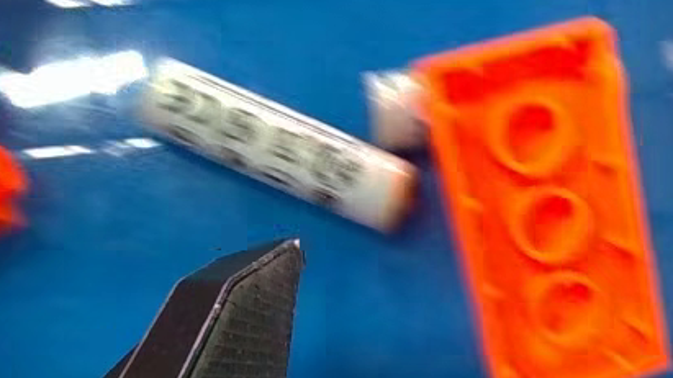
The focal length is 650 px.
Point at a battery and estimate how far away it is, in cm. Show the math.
Position in the image: (228, 125)
Edge pixels: (263, 180), (293, 111)
Span in the image = √((293 - 263)² + (180 - 111)²) = 75 px
True span ≈ 1.5 cm
Depth = focal length · true span / span in the image = 650 · 1.5 / 75 = 13.0 cm
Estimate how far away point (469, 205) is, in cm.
11.1
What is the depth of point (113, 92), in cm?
13.1
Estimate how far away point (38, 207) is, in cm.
12.6
